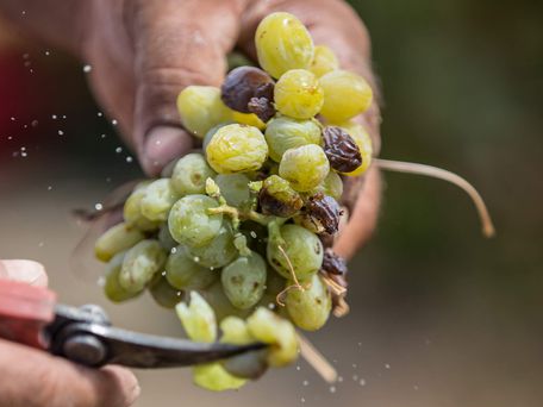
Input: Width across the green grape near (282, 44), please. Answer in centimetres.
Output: 2.0 centimetres
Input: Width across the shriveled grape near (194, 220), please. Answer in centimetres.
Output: 1.8 centimetres
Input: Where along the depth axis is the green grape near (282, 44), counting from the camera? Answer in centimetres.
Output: 53.8 centimetres
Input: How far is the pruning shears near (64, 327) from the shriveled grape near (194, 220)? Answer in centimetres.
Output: 7.2 centimetres
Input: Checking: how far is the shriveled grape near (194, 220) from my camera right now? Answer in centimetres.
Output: 51.2 centimetres
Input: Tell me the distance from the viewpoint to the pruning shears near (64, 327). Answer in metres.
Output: 0.465 metres
